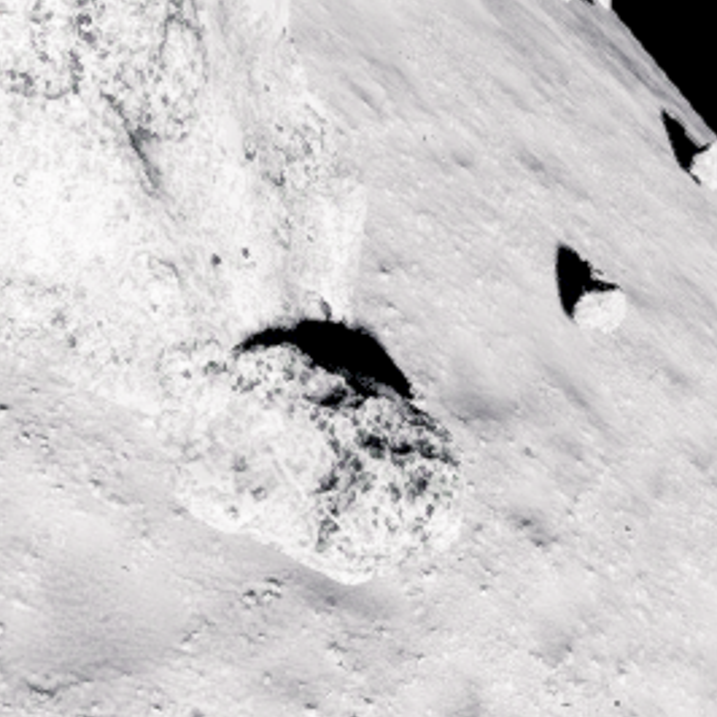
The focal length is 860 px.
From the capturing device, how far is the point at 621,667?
7314 mm

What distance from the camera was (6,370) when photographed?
16.3ft

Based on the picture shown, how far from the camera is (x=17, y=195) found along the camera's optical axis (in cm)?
479

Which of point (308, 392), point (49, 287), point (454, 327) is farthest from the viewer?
point (454, 327)

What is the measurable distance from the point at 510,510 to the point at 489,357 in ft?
5.29

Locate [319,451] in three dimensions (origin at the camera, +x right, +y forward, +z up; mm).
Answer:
(-248, 5528, -622)

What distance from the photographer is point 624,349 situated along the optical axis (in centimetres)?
1023

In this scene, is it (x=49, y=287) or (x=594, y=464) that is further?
(x=594, y=464)

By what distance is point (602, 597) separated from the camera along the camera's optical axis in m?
7.64

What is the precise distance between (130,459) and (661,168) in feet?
36.9

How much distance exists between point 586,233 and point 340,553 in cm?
674

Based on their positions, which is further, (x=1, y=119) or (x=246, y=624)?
(x=246, y=624)

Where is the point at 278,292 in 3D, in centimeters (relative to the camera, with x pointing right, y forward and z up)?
(-55, 621, 42)

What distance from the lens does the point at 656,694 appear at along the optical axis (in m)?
7.46

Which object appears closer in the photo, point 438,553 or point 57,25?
point 57,25

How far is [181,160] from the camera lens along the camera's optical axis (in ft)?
18.4

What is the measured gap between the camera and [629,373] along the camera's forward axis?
1005 cm

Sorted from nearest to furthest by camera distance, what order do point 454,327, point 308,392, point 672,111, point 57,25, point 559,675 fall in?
point 57,25 < point 308,392 < point 559,675 < point 454,327 < point 672,111

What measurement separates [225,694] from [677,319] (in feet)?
29.1

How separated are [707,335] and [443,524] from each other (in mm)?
7790

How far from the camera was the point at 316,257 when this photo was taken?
6.81 meters

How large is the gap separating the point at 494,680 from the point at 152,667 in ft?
9.28

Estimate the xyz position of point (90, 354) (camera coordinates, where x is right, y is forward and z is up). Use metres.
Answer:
(-1.57, 5.17, -0.01)
